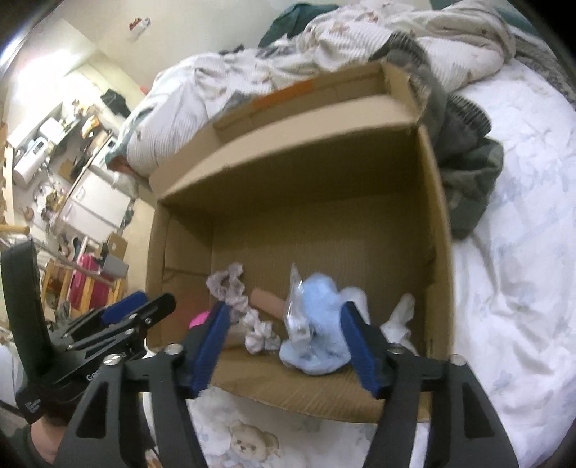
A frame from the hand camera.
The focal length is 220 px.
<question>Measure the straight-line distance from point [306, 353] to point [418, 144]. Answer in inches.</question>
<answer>Just about 7.3 inches.</answer>
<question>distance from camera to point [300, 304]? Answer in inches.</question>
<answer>Maybe 6.9 inches.</answer>
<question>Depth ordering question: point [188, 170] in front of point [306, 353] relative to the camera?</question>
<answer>no</answer>
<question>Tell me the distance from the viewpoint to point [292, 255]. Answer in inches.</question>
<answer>Approximately 9.9 inches.</answer>
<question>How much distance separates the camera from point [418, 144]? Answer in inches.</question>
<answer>The depth is 4.7 inches.</answer>
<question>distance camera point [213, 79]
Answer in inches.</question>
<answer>It's roughly 19.9 inches from the lens.</answer>
